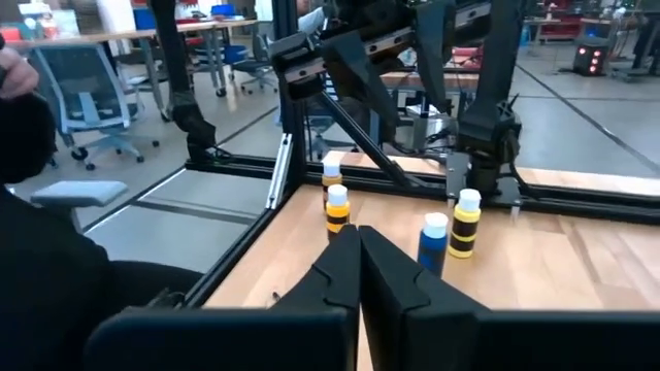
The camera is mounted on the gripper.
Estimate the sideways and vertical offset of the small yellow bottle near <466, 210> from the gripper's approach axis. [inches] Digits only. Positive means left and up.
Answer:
(-6.9, -5.4)
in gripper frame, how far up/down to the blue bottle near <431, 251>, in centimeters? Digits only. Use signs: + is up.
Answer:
-16.7
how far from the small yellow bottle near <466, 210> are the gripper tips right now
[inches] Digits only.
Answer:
15.1
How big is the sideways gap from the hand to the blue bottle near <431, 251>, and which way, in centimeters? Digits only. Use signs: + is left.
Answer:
-11.4
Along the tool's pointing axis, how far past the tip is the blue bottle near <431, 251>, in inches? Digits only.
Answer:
10.1
